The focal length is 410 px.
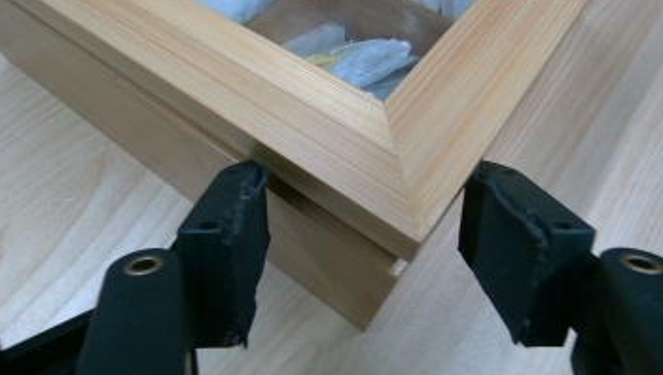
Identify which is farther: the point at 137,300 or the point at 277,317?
the point at 277,317

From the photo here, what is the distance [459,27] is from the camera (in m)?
0.096

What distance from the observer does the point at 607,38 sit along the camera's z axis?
239 millimetres

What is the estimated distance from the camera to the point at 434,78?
0.089 metres

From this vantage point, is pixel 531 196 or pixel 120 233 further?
pixel 120 233

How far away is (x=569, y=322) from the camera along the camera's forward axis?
0.077m

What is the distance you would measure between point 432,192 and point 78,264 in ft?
0.505

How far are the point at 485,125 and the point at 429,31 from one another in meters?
0.064

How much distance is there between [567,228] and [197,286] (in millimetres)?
67

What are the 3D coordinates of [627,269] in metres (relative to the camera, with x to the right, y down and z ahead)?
(0.048, 0.013, 0.065)

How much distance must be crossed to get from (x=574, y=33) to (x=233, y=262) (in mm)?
254

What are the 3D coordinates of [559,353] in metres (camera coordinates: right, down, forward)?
(0.087, 0.063, 0.152)

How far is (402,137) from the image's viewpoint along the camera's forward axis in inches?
3.22

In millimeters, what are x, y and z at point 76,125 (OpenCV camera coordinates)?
(-122, -29, 199)

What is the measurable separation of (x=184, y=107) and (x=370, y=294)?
0.064 m

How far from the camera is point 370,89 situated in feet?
0.415

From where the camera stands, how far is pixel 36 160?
0.621 ft

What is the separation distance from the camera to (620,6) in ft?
0.834

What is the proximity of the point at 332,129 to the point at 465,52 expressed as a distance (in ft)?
0.119

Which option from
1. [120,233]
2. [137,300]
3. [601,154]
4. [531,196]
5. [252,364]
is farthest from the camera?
[601,154]

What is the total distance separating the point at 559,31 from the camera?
9.5 centimetres

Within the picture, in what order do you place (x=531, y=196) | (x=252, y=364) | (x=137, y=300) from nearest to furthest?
1. (x=137, y=300)
2. (x=531, y=196)
3. (x=252, y=364)
